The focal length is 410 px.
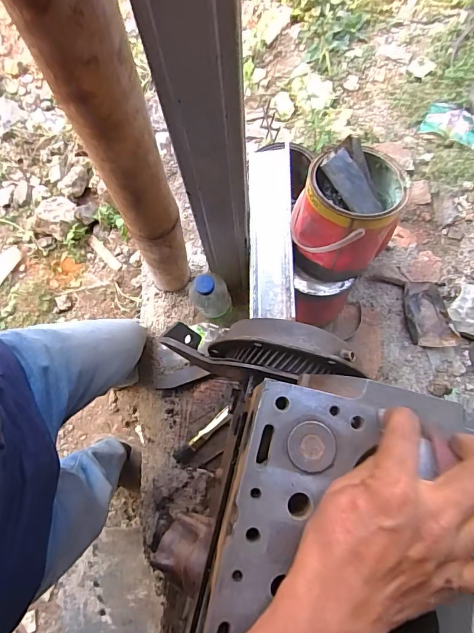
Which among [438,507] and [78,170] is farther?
[78,170]

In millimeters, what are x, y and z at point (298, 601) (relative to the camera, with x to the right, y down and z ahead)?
(35, 164, 238)

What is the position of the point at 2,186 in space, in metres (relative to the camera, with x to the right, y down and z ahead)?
(-0.855, -0.475, 1.505)

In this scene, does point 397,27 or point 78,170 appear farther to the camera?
point 78,170

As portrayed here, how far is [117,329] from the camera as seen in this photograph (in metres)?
0.76

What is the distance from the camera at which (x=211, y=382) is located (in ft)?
2.80

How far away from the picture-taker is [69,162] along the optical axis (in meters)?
1.46

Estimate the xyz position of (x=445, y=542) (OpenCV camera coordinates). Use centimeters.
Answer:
(11.9, 12.8, 23.4)

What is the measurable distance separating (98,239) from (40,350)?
0.88 meters

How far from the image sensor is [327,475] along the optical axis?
30.6 centimetres

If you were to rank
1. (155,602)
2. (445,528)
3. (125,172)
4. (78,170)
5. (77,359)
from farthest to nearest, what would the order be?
(78,170), (155,602), (77,359), (125,172), (445,528)

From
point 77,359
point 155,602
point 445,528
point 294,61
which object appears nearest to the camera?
point 445,528

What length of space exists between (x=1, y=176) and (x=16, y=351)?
1.23 metres

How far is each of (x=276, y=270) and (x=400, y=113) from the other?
27.67 inches

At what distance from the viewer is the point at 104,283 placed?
132.3cm

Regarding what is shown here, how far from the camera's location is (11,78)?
1.63m

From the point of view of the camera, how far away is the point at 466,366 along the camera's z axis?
34.51 inches

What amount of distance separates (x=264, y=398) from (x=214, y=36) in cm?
27.6

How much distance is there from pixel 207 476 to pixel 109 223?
0.93 m

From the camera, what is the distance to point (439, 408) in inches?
12.47

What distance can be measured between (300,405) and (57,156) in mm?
1497

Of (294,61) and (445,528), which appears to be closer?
(445,528)

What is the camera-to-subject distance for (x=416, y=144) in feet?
3.52
